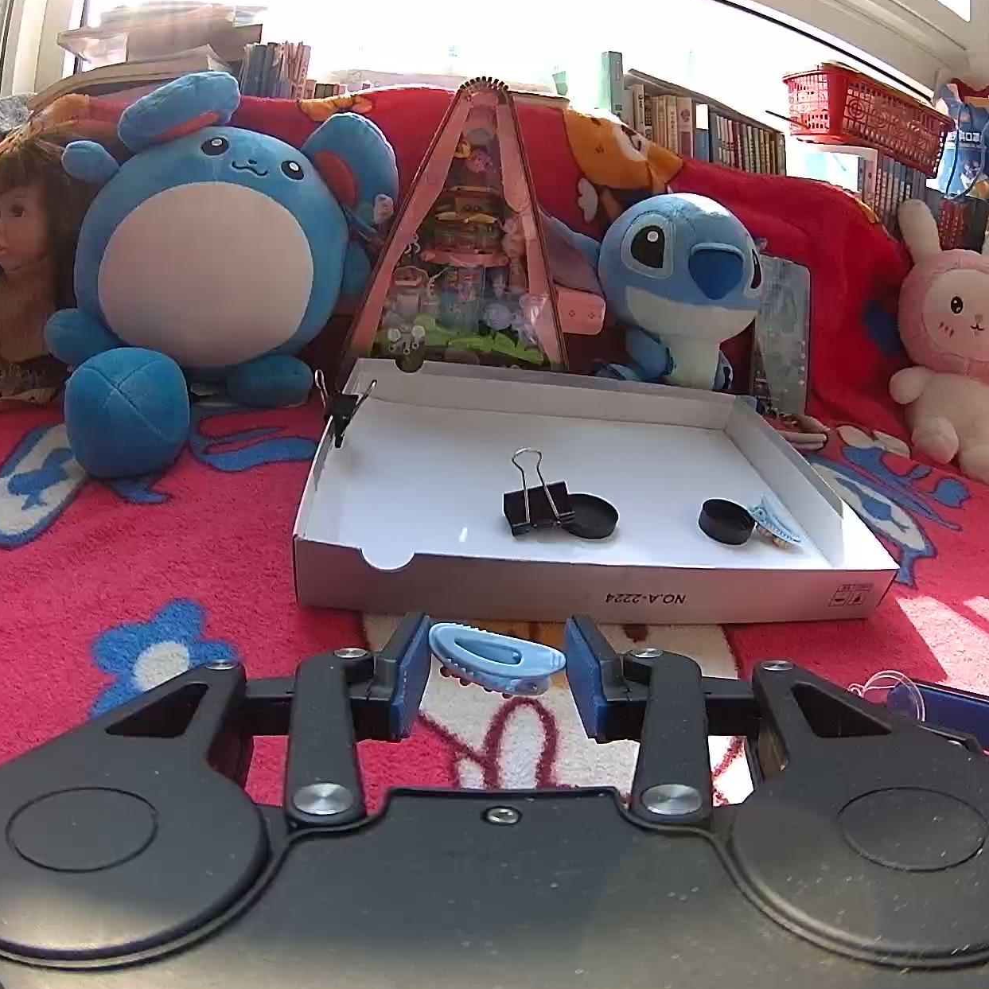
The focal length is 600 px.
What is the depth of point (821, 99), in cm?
51.2
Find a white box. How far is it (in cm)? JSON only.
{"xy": [585, 590], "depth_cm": 24.4}
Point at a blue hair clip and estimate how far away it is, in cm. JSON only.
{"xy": [493, 663], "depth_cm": 14.6}
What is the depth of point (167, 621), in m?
0.214
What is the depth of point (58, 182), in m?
0.293
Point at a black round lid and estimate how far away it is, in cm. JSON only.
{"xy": [592, 516], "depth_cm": 32.0}
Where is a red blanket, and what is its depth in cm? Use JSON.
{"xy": [107, 555], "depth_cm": 24.0}
